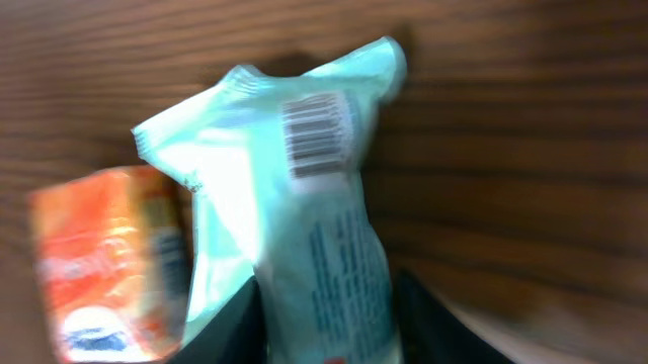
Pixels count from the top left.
offset from gripper axis to the barcode near (316,122) (cm; use signs: + is right and up) = [-0.1, 5.1]
the mint-green pack near (259,142) offset from gripper (L/R) (cm; count right as positive) = -1.4
end effector lateral offset to the orange-red pack near (111,268) (cm; positive means right) = -7.3
remaining stroke from the fingertips to the barcode near (316,122) (cm) = 0.6
